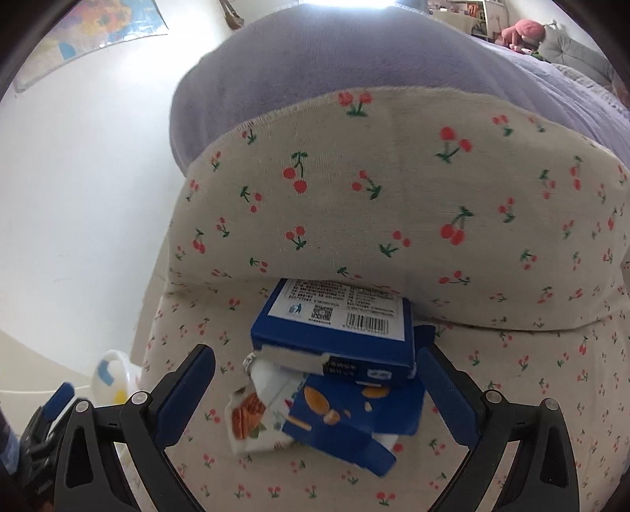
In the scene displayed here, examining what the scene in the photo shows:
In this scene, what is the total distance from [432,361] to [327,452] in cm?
7.8

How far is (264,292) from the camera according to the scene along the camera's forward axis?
0.218m

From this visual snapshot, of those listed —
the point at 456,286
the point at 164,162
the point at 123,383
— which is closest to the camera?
the point at 456,286

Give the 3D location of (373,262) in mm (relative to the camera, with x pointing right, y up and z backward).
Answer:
(28, 7, -115)

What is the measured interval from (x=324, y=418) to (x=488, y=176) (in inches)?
5.55

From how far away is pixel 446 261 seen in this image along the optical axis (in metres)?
0.104

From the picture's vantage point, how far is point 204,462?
15.4cm

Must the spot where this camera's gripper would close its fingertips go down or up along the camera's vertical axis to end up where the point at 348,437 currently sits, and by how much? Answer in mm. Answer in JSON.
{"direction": "down", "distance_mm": 48}

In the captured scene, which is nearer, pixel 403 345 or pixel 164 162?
pixel 403 345

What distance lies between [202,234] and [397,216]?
118 mm

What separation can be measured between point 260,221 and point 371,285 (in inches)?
2.95

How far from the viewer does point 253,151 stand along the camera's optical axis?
106mm

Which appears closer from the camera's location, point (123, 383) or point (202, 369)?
point (202, 369)

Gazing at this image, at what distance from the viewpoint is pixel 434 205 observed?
3.60 inches

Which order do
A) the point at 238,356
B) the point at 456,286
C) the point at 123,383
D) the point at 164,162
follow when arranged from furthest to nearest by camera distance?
the point at 164,162
the point at 123,383
the point at 238,356
the point at 456,286

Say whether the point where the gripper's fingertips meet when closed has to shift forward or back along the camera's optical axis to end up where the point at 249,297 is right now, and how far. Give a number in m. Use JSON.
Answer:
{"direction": "forward", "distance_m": 0.097}

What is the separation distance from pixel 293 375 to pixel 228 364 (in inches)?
3.39

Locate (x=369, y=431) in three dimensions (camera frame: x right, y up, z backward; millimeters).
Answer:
(27, -81, -107)

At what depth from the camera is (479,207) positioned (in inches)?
3.37

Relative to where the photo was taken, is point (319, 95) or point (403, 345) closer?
point (319, 95)

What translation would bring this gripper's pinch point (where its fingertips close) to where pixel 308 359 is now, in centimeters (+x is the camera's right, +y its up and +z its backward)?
(-0.6, -0.8, 0.4)

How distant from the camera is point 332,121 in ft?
0.282

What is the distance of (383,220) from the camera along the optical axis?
0.102 meters

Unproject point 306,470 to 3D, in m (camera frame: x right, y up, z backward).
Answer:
(-0.008, -0.145, -0.140)

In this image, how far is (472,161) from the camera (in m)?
0.077

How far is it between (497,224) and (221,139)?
15.0 centimetres

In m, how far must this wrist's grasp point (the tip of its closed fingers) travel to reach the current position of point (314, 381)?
0.023
